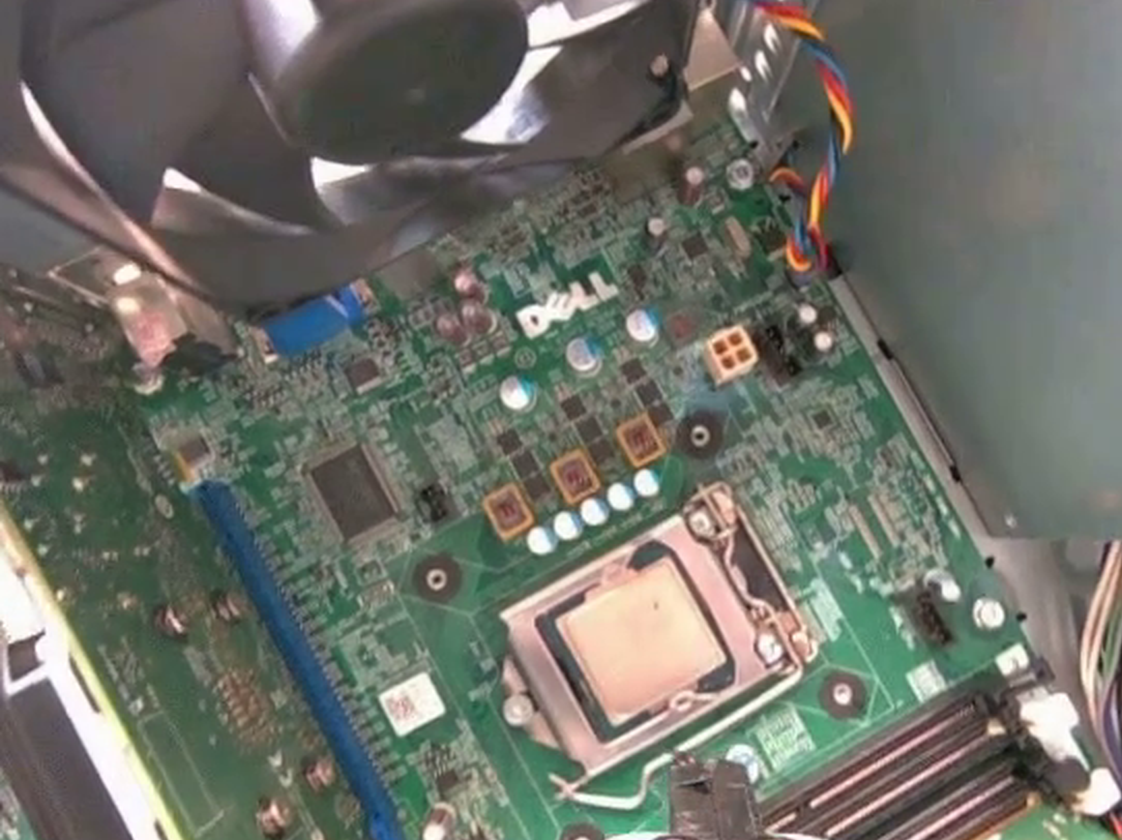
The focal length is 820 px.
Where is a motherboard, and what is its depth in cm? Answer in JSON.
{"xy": [410, 586], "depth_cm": 20.6}
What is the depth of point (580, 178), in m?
0.217
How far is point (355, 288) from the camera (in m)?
0.207
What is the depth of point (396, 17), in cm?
10.1
